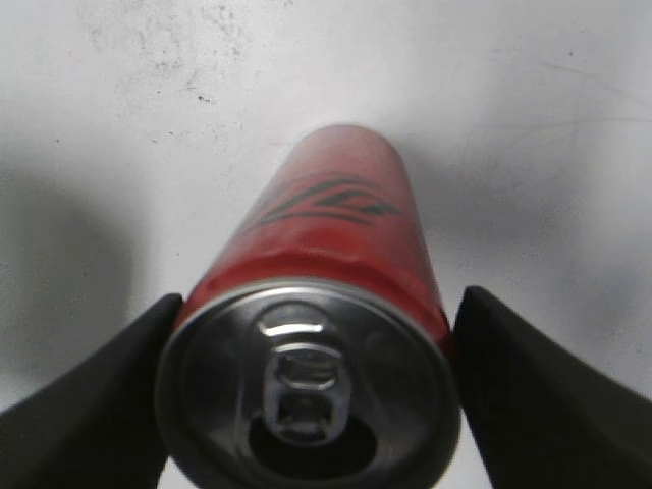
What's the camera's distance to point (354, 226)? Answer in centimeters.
~10.1 centimeters

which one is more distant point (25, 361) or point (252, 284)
Point (25, 361)

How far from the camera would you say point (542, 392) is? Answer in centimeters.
~8.0 centimeters

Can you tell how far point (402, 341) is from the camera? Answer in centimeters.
~8.4 centimeters

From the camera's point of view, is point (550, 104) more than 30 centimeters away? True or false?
False

